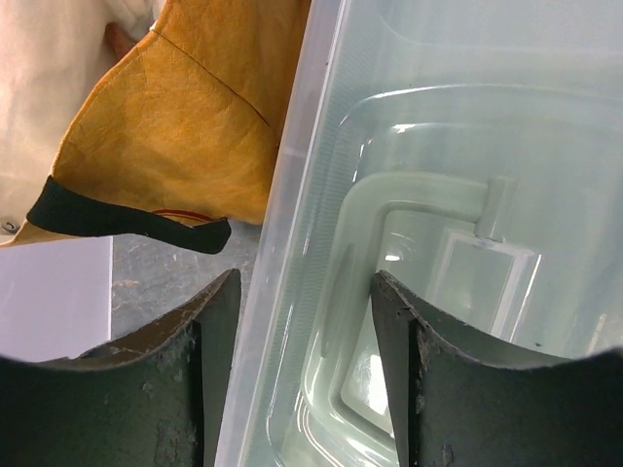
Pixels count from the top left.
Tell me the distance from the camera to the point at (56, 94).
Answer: Approx. 10.2 inches
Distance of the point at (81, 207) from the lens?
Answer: Approx. 9.0 inches
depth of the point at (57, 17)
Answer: Approx. 9.6 inches
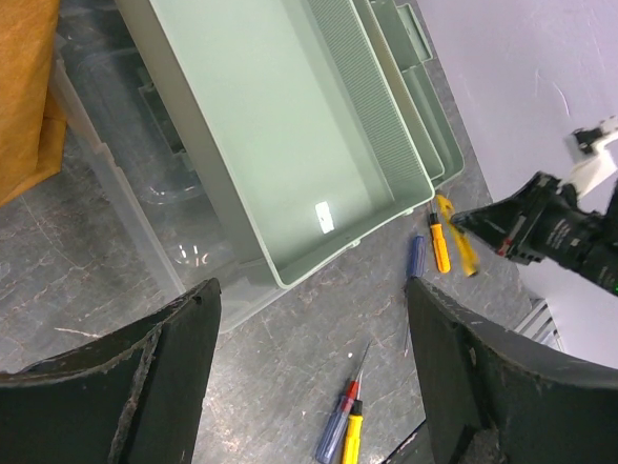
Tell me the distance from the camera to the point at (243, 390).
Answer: Approx. 18.0 inches
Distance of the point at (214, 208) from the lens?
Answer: Approx. 10.3 inches
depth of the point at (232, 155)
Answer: Approx. 11.3 inches
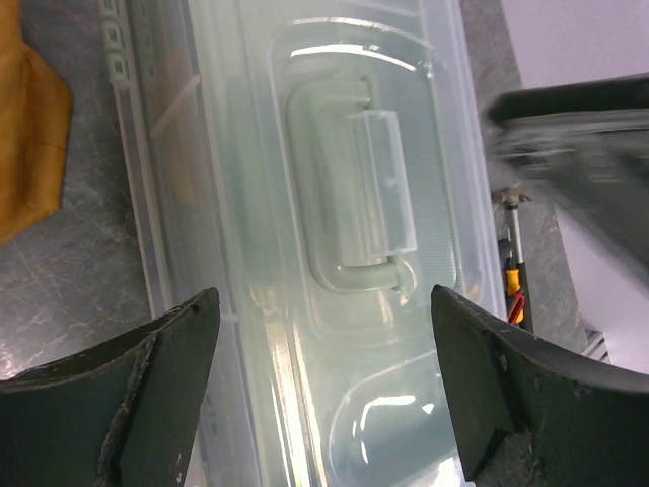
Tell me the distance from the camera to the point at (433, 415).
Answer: Approx. 9.4 inches
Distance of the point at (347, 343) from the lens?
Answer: Approx. 8.8 inches
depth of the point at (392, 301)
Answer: Approx. 9.5 inches
